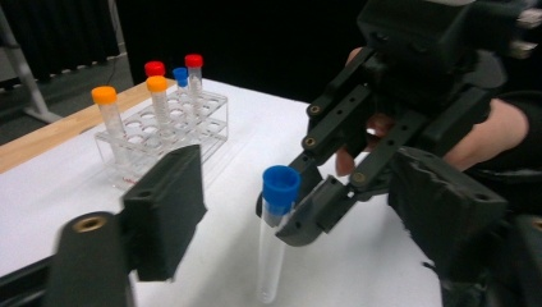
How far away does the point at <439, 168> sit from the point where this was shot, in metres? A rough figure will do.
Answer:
I'd say 0.08 metres.
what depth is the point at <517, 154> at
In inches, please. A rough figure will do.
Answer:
About 9 inches.
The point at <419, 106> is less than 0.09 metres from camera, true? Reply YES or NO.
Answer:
NO
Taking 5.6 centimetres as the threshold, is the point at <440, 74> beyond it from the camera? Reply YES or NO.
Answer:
YES
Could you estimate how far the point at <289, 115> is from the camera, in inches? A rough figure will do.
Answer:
Roughly 20 inches from the viewpoint.
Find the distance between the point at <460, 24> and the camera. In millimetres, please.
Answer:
Maybe 115 millimetres.
